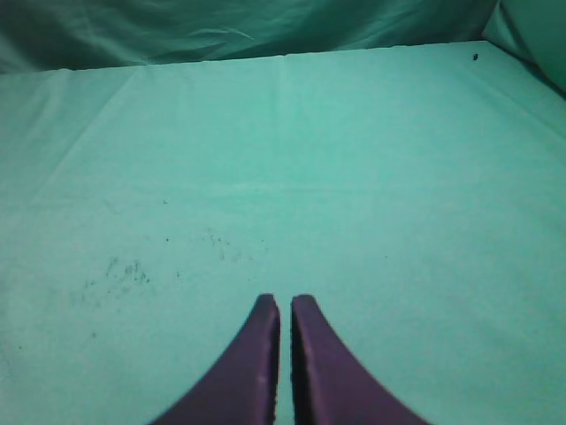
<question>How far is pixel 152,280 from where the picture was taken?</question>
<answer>Measured from the camera, pixel 152,280 is 12.8 inches away.</answer>
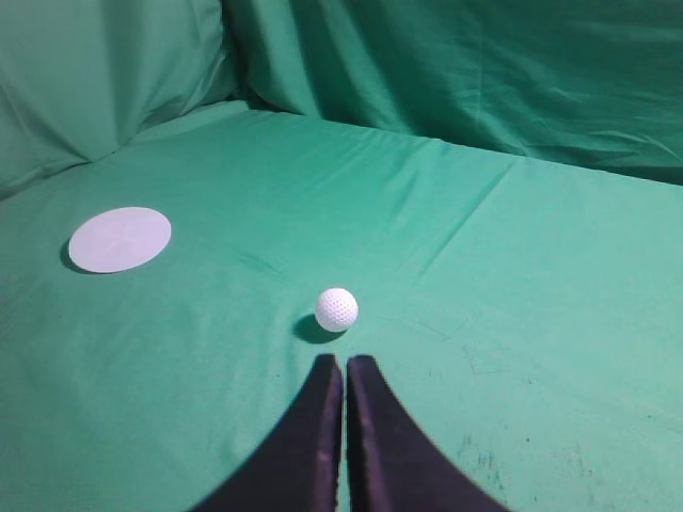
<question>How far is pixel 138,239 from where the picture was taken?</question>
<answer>Measured from the camera, pixel 138,239 is 25.8 inches away.</answer>
